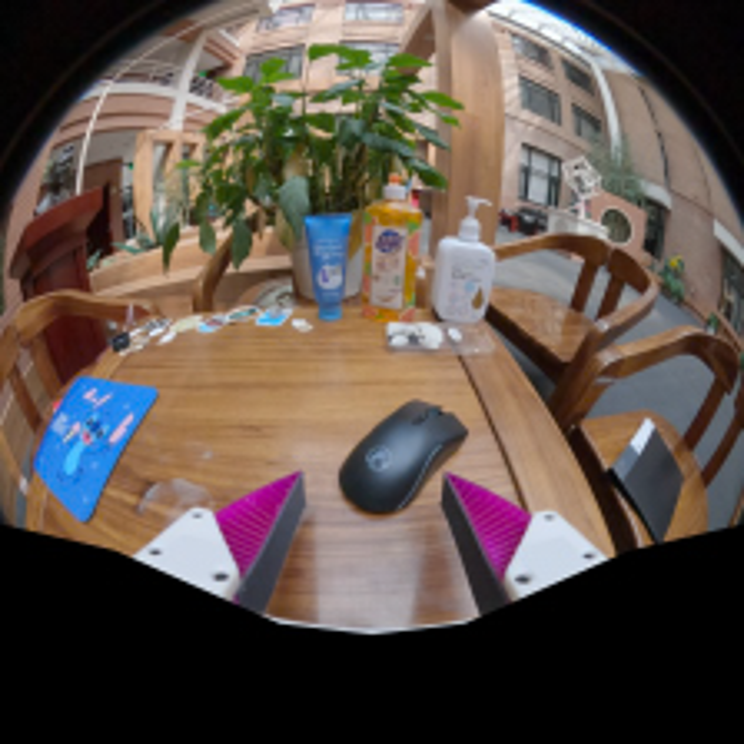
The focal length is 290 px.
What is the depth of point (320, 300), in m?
0.427
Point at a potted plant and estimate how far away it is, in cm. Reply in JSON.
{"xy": [277, 157], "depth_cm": 61.3}
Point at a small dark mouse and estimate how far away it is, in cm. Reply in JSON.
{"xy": [393, 460], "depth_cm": 20.4}
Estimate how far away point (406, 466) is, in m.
0.203
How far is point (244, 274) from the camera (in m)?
1.374
